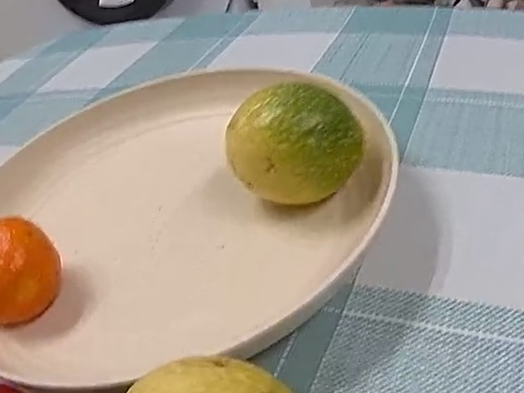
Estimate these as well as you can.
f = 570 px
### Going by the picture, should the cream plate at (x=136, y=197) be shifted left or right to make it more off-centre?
left

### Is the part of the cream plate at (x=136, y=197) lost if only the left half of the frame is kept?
no

